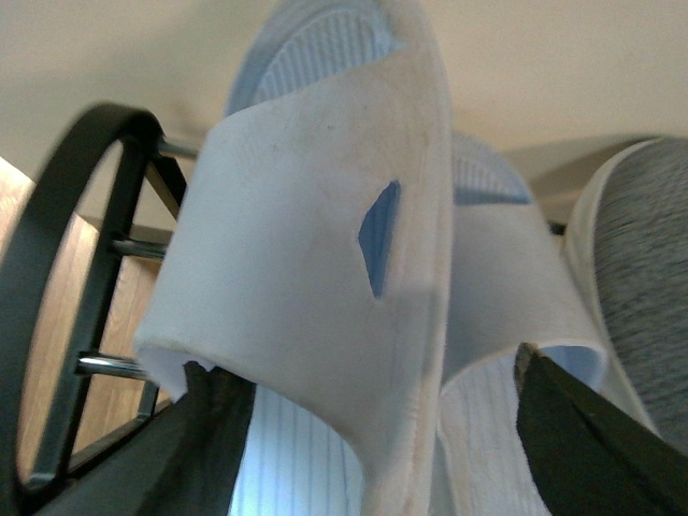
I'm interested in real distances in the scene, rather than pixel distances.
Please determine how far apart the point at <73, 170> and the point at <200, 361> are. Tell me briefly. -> 10.5 cm
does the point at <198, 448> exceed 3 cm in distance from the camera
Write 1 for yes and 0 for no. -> 1
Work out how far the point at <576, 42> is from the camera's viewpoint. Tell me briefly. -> Estimated at 17.7 cm.
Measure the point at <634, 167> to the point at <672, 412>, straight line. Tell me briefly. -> It comes to 12.2 cm.
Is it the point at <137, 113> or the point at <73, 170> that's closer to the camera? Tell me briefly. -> The point at <73, 170>.
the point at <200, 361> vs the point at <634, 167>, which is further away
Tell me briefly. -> I think the point at <634, 167>.
